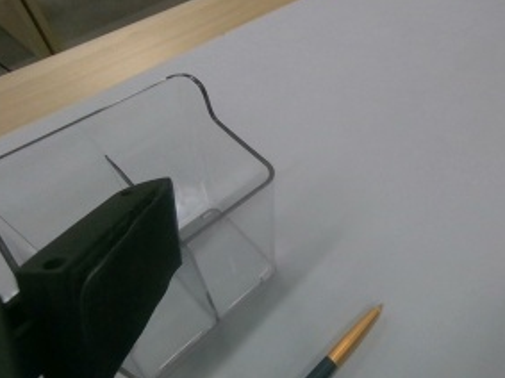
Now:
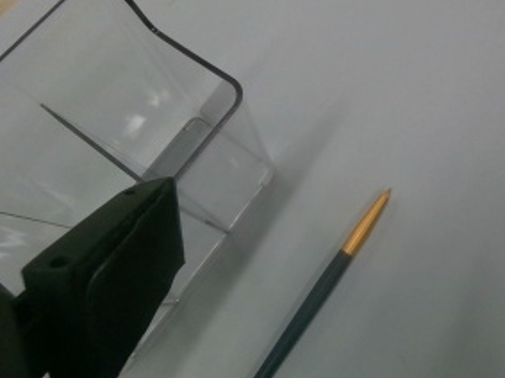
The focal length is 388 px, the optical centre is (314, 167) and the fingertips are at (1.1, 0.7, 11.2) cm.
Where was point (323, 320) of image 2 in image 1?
out of view
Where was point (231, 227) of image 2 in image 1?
[223, 313]
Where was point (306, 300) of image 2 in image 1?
out of view
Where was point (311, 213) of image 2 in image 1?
[303, 313]
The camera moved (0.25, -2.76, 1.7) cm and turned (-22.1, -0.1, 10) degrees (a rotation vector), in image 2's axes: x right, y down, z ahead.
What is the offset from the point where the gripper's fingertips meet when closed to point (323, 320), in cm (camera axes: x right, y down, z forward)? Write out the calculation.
Match in image 1: out of view, so can't triangulate
Estimated depth ≈ 18.4 cm
Right of the camera = (x − centre x) × depth / focal length = (323 − 314) × 18.4 / 388 = 0.4 cm
Down from the camera = (y − centre y) × depth / focal length = (320 − 167) × 18.4 / 388 = 7.3 cm
From the fingertips = (right, down, depth) − fingertips = (0.4, 7.3, 18.4) − (1.1, 0.7, 11.2) = (-0.7, 6.6, 7.2) cm
Between the fingers? no
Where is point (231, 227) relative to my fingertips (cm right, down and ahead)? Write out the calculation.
Match in image 1: (223, 313)
Lens distortion: small
With the camera's turn undone = (223, 313) rotated by (22.1, 0.1, -10) degrees = (242, 170)
Shift in y = 170 − 227 = -57 px
Pixels from centre = 170 − 167 = 3 px
Depth = (focal length × move down − pixels from centre × move ahead) / shift = (388 × (-2.76) − 3 × 1.7) / (-57) = (-1070.88 − 5.1) / (-57) = -1075.98 / (-57) = 18.9 cm
Right of the camera = (x − centre x) × depth / focal length = (231 − 314) × 18.9 / 388 = -4.0 cm
Down from the camera = (y − centre y) × depth / focal length = (227 − 167) × 18.9 / 388 = 2.9 cm
From the fingertips = (right, down, depth) − fingertips = (-4.0, 2.9, 18.9) − (1.1, 0.7, 11.2) = (-5.1, 2.2, 7.7) cm
Between the fingers? no
